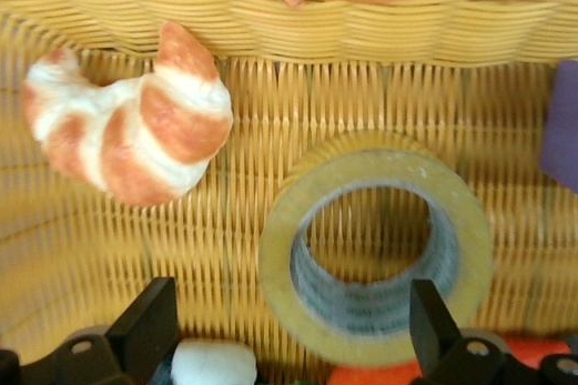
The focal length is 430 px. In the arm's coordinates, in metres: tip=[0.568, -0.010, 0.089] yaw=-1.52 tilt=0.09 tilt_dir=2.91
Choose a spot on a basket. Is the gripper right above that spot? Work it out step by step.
Basket: at (322, 61)
Spot straight below the gripper: (301, 250)
Gap right in the picture ~ 0.011 m
Gap up in the picture ~ 0.093 m
Picture right, in the arm's axes = (cos(yaw), sin(yaw)) = (cos(-1.52), sin(-1.52)) = (0.051, -0.999)
Picture up, in the arm's axes = (-sin(yaw), cos(yaw)) = (0.999, 0.051)
Move = gap right * picture right + gap up * picture up = 0.011 * (0.051, -0.999) + 0.093 * (0.999, 0.051) = (0.093, -0.006) m
Goal = tip + move = (0.568, -0.010) + (0.093, -0.006) = (0.661, -0.016) m
Distance to move = sqrt(0.093**2 + (-0.006)**2) = 0.093 m
Lined up (within 0.02 m)? 0.093 >= 0.02, so no
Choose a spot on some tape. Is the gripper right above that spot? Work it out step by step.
Tape: at (354, 323)
Spot straight below the gripper: (301, 250)
Gap right in the picture ~ 0.027 m
Gap up in the picture ~ -0.043 m
Picture right, in the arm's axes = (cos(yaw), sin(yaw)) = (cos(-1.52), sin(-1.52)) = (0.051, -0.999)
Picture up, in the arm's axes = (-sin(yaw), cos(yaw)) = (0.999, 0.051)
Move = gap right * picture right + gap up * picture up = 0.027 * (0.051, -0.999) + (-0.043) * (0.999, 0.051) = (-0.042, -0.029) m
Goal = tip + move = (0.568, -0.010) + (-0.042, -0.029) = (0.526, -0.039) m
Distance to move = sqrt((-0.042)**2 + (-0.029)**2) = 0.051 m
Lined up (within 0.02 m)? 0.051 >= 0.02, so no
